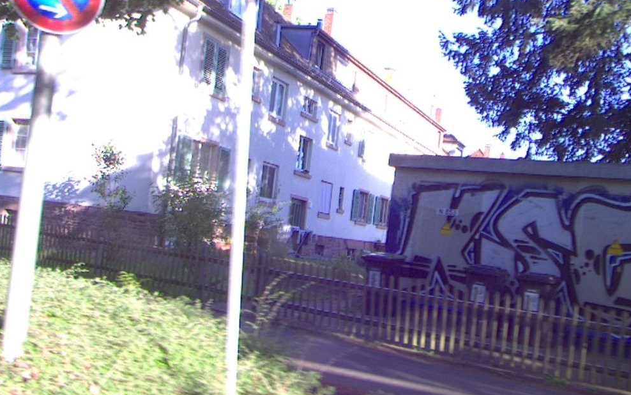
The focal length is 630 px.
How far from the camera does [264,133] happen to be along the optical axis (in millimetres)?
21389

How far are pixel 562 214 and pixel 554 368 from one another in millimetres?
2881

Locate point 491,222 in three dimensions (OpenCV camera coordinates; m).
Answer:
(2.91, 0.39, 10.25)

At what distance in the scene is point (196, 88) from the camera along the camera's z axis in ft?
59.7

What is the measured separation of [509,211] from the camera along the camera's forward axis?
394 inches

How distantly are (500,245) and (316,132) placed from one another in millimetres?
15387

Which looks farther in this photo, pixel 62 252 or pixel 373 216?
pixel 373 216

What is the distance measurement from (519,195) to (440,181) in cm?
144

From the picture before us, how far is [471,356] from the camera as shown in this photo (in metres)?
7.21

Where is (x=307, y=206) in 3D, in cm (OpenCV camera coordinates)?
(-26, 36, 2465)

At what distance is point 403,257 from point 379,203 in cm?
2054

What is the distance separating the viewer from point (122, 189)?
55.9 ft

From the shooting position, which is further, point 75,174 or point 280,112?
point 280,112

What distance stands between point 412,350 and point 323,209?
721 inches

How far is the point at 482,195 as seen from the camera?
10378 mm

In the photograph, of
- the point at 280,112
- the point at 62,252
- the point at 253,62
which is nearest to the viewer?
the point at 253,62

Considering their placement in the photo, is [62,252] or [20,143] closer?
[62,252]

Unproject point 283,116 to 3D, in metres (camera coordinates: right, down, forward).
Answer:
(-1.09, -2.73, 22.75)

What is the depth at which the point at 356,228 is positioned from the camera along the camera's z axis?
2907cm

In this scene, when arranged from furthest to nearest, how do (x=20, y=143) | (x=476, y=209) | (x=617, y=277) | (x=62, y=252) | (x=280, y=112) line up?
(x=280, y=112) → (x=20, y=143) → (x=62, y=252) → (x=476, y=209) → (x=617, y=277)

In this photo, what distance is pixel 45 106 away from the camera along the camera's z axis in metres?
18.9

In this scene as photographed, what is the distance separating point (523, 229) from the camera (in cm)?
991

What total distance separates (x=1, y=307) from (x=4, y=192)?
52.2 ft
